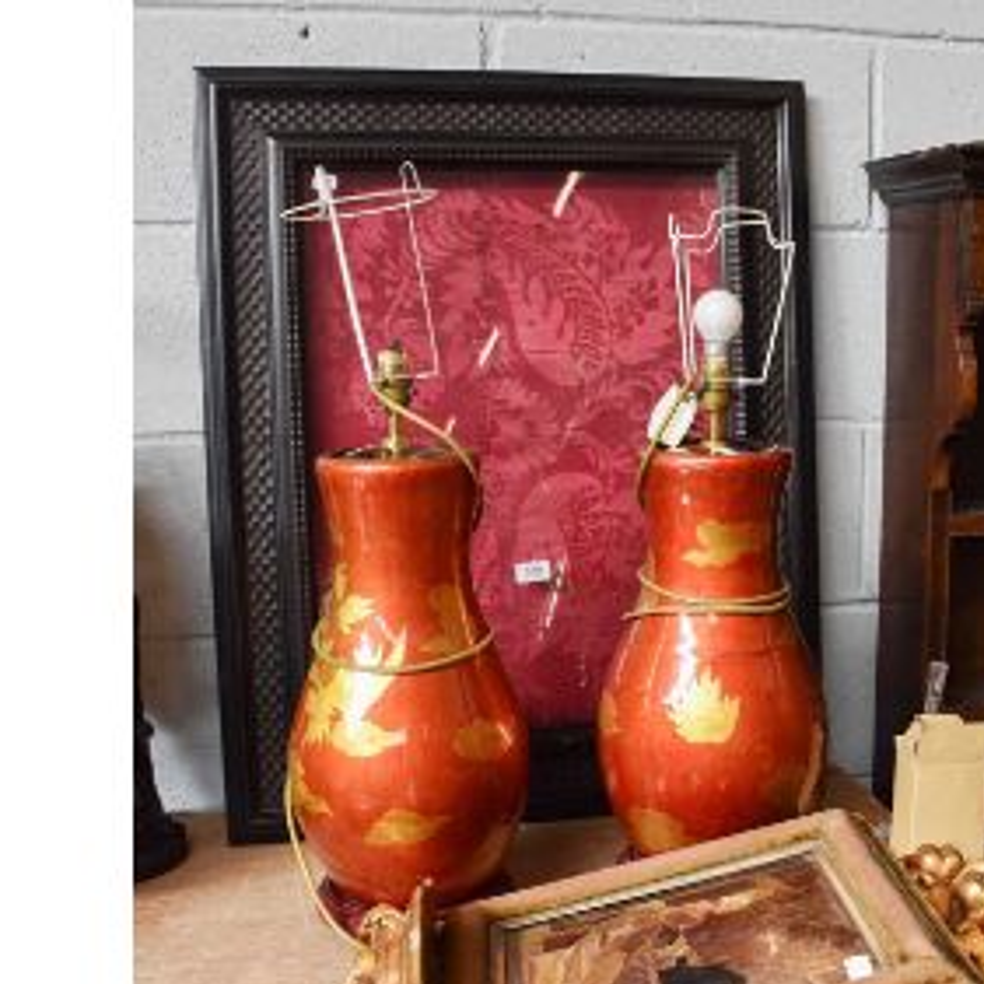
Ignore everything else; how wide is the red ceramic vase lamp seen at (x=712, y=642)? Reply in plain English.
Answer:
For the red ceramic vase lamp seen at (x=712, y=642), the width is 0.17 metres.
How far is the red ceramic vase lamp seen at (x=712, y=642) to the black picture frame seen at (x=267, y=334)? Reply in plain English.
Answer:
The estimated distance from the black picture frame seen at (x=267, y=334) to the red ceramic vase lamp seen at (x=712, y=642) is 0.58 metres.
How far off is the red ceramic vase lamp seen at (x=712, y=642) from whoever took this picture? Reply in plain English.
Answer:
Seen from the camera, the red ceramic vase lamp seen at (x=712, y=642) lies at a depth of 1.94 metres.
